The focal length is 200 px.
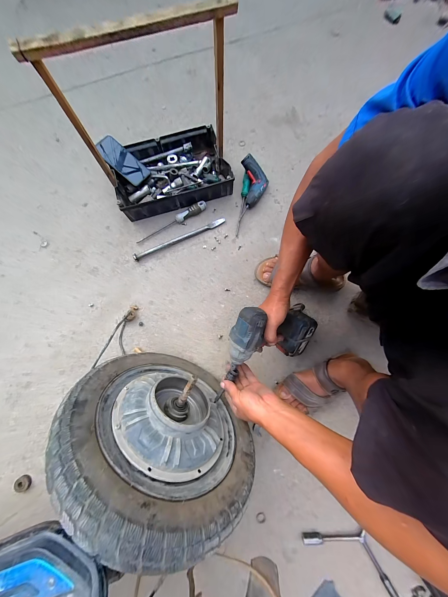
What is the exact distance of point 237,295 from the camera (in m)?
0.63

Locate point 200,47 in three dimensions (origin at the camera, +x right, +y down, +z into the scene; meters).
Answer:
(-0.072, -0.767, 0.621)

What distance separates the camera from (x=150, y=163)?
0.66 m

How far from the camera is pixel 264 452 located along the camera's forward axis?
0.55m

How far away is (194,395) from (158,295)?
1.066 ft

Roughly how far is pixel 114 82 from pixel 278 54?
1.817ft

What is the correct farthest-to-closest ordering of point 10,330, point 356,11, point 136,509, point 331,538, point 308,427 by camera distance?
1. point 356,11
2. point 10,330
3. point 331,538
4. point 308,427
5. point 136,509

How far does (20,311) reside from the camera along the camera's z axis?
59.9 centimetres

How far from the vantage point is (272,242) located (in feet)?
2.17

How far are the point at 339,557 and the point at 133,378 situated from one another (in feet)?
2.11

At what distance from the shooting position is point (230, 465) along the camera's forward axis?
34.8 centimetres

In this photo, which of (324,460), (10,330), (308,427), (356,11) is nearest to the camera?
(324,460)

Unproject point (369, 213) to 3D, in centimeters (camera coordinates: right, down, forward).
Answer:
(12.1, -7.0, 16.9)

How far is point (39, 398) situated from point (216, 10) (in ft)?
2.99

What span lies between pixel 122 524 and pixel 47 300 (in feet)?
2.03

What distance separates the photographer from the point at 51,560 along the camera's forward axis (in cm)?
21.9

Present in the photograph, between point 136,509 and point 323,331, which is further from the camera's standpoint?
point 323,331

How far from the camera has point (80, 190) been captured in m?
0.68

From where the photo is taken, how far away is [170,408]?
0.37 m

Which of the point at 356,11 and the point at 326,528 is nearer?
the point at 326,528

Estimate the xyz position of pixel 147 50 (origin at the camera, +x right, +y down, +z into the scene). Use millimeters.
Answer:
(-220, -712, 582)

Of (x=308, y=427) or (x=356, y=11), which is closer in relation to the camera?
(x=308, y=427)

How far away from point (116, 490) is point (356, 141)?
44.4 centimetres
